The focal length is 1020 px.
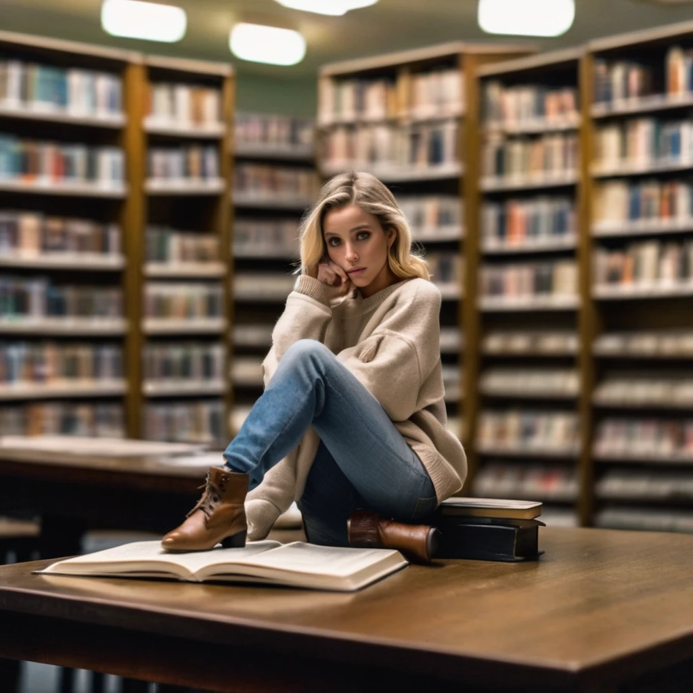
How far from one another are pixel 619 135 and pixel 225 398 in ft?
8.49

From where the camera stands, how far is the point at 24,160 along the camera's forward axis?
5.30 metres

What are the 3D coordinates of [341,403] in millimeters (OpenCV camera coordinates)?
(-8, 92, 1654)

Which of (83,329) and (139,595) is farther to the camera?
(83,329)

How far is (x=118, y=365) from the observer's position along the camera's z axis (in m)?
5.59

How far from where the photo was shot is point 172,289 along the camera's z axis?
18.8 ft

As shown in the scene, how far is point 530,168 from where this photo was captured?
5.48 meters

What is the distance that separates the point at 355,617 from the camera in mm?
1219

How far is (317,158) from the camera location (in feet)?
20.3

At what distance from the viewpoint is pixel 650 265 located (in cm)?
504

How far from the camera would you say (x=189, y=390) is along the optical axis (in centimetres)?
576

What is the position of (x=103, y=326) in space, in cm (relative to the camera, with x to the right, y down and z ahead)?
(-130, -11, 548)

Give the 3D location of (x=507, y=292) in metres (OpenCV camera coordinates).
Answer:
(0.87, -0.29, 5.53)

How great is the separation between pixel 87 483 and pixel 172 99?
3592mm

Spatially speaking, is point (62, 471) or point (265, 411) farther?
point (62, 471)

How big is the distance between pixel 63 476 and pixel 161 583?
4.12 feet

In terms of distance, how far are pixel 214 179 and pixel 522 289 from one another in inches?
72.3

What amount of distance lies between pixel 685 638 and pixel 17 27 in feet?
21.4

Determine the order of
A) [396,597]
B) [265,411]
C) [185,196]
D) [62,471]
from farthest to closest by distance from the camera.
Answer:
[185,196], [62,471], [265,411], [396,597]

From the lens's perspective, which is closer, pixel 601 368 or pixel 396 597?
pixel 396 597

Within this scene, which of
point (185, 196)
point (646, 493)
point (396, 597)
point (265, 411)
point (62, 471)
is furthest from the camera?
point (185, 196)

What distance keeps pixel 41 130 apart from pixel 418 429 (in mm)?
4335

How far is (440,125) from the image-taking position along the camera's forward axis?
565cm
